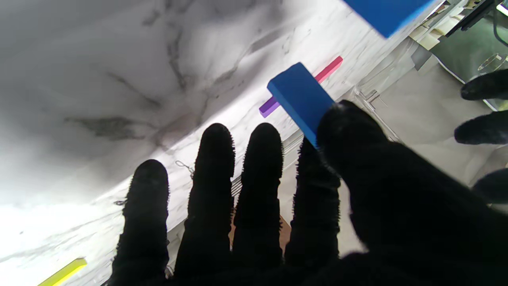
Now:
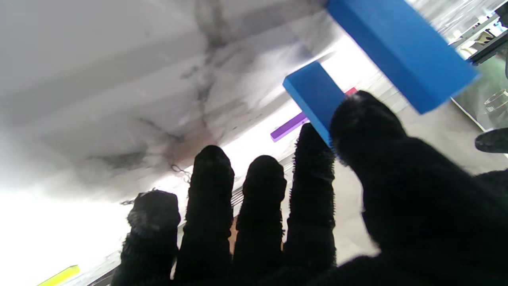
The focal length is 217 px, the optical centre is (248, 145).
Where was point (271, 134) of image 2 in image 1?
[259, 108]
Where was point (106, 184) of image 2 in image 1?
[91, 156]
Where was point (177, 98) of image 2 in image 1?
[145, 50]
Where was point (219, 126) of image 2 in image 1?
[200, 93]
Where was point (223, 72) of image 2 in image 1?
[188, 19]
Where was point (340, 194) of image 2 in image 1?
hidden
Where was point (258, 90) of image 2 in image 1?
[233, 48]
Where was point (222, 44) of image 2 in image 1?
out of view
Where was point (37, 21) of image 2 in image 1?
out of view
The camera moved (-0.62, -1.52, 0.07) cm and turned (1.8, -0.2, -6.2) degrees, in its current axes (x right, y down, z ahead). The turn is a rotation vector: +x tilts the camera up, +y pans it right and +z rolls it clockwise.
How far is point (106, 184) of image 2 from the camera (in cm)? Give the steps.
Same point in image 1: (91, 156)
Lens distortion: small
Without the rotation = (91, 156) rotated by (-1.8, 0.2, 6.2) degrees = (91, 146)
Disparity in y = 146 - 184 = -38 px
Pixels from centre = 146 - 145 = 1 px
Depth = (focal length * move down - pixels from centre * move ahead) / disparity = (217 * (-1.52) - 1 * 0.07) / (-38) = (-329.84 - 0.07) / (-38) = -329.91 / (-38) = 8.7 cm
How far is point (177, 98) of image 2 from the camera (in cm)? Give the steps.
Same point in image 1: (145, 50)
Lens distortion: small
Without the rotation = (145, 50) rotated by (-1.8, 0.2, 6.2) degrees = (158, 48)
Disparity in y = 48 - 98 = -50 px
Pixels from centre = 48 - 145 = -97 px
Depth = (focal length * move down - pixels from centre * move ahead) / disparity = (217 * (-1.52) - (-97) * 0.07) / (-50) = (-329.84 - (-6.79)) / (-50) = -323.05 / (-50) = 6.5 cm
